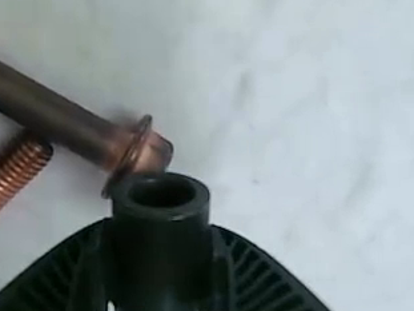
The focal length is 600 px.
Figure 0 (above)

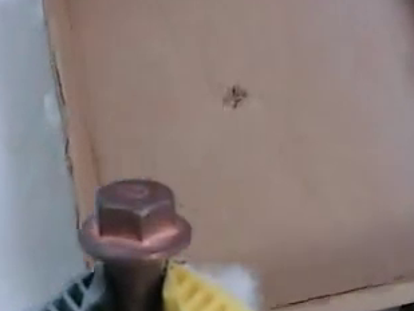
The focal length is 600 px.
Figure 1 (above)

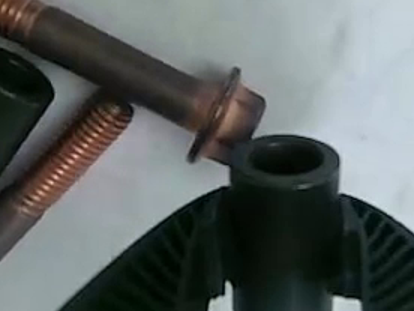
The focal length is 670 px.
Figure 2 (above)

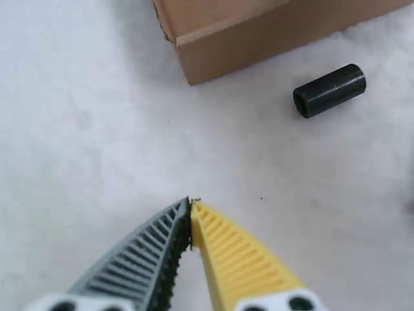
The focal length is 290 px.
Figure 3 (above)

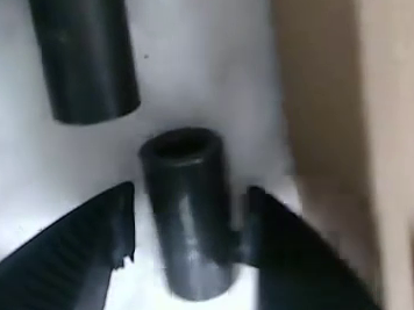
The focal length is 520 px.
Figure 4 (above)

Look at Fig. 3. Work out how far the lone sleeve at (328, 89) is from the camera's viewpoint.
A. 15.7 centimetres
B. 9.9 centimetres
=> A. 15.7 centimetres
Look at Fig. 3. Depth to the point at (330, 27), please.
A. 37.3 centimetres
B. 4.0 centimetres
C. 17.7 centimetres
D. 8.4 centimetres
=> C. 17.7 centimetres
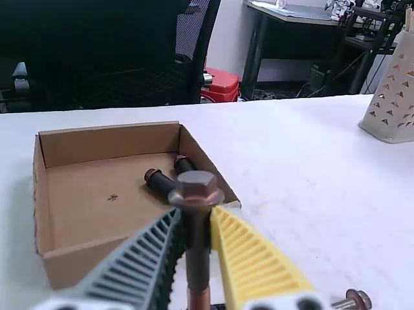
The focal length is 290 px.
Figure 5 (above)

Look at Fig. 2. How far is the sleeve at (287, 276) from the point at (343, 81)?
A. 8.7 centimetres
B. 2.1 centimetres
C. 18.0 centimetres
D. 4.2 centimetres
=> D. 4.2 centimetres
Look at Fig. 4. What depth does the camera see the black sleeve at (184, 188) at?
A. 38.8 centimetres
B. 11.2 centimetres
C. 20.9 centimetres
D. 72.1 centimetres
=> B. 11.2 centimetres
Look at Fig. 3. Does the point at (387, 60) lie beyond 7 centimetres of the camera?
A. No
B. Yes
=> B. Yes
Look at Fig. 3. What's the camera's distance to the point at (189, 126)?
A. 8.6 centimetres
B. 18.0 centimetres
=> B. 18.0 centimetres
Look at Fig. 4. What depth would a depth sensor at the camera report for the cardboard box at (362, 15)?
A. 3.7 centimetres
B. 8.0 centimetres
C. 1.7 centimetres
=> B. 8.0 centimetres
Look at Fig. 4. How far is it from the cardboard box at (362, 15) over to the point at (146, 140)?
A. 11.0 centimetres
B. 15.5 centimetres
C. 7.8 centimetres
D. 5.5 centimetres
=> D. 5.5 centimetres
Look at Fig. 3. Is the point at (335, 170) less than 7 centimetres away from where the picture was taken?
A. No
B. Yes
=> A. No
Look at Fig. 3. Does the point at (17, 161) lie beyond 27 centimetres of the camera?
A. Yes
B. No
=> B. No
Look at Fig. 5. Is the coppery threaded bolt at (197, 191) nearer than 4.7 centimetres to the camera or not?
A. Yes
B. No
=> B. No
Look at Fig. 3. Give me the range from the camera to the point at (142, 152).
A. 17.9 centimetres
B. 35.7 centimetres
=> A. 17.9 centimetres
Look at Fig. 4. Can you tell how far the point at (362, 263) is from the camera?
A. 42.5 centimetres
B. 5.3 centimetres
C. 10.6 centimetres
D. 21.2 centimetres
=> C. 10.6 centimetres
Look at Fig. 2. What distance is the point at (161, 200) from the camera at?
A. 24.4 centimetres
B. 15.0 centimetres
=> B. 15.0 centimetres
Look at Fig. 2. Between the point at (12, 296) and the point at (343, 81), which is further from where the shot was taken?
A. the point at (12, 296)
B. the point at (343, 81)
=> A. the point at (12, 296)
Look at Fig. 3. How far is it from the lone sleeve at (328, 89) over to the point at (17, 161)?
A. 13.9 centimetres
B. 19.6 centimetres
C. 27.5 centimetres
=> B. 19.6 centimetres
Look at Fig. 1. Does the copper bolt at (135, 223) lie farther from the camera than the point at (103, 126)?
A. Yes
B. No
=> B. No
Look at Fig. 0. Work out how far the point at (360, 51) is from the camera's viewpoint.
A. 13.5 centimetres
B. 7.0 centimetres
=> A. 13.5 centimetres
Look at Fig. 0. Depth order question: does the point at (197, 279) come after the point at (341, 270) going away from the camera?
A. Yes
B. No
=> B. No
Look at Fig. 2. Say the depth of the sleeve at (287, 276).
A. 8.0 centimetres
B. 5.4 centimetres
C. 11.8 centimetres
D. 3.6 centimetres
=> C. 11.8 centimetres
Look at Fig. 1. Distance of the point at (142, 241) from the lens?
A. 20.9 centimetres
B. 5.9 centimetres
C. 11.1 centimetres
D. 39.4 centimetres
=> C. 11.1 centimetres
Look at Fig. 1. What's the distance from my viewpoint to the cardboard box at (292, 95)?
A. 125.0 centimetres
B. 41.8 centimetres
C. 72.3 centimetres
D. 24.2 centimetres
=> D. 24.2 centimetres
